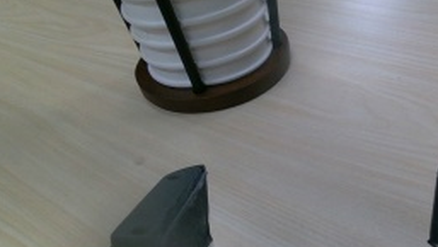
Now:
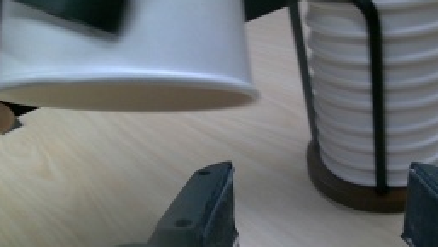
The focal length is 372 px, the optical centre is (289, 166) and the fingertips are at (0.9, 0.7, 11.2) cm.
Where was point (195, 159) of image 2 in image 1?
[14, 83]
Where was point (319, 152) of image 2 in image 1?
[147, 65]
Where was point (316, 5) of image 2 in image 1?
out of view
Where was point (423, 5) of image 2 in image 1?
out of view
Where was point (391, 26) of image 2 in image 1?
out of view
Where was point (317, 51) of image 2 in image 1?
out of view
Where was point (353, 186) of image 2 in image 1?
[173, 90]
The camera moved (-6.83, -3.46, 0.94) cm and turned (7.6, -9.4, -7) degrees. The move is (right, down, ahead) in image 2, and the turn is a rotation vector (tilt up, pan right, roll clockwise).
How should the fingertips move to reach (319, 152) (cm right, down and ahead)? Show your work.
Match in image 1: (147, 65)
Lens distortion: small
With the camera's turn undone = (147, 65) rotated by (-7.6, 9.4, 7) degrees = (226, 108)
Disparity in x = 226 - 319 = -93 px
Pixels from centre = 226 - 289 = -63 px
Depth = (focal length * move right - pixels from centre * move ahead) / disparity = (372 * (-6.83) - (-63) * 0.94) / (-93) = (-2540.76 - (-59.22)) / (-93) = -2481.54 / (-93) = 26.7 cm
Right of the camera = (x - centre x) * depth / focal length = (319 - 289) * 26.7 / 372 = 2.2 cm
Down from the camera = (y - centre y) * depth / focal length = (152 - 166) * 26.7 / 372 = -1.0 cm
Offset = (right, down, depth) - fingertips = (2.2, -1.0, 26.7) - (0.9, 0.7, 11.2) = (1.3, -1.7, 15.5) cm
Between the fingers? no
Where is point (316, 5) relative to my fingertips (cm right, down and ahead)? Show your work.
Match in image 1: out of view, so can't triangulate
Depth by eye ≈ 18.6 cm
Right of the camera = (x - centre x) * depth / focal length = (316 - 289) * 18.6 / 372 = 1.4 cm
Down from the camera = (y - centre y) * depth / focal length = (5 - 166) * 18.6 / 372 = -8.1 cm
Offset = (right, down, depth) - fingertips = (1.4, -8.1, 18.6) - (0.9, 0.7, 11.2) = (0.5, -8.8, 7.4) cm
Between the fingers? no
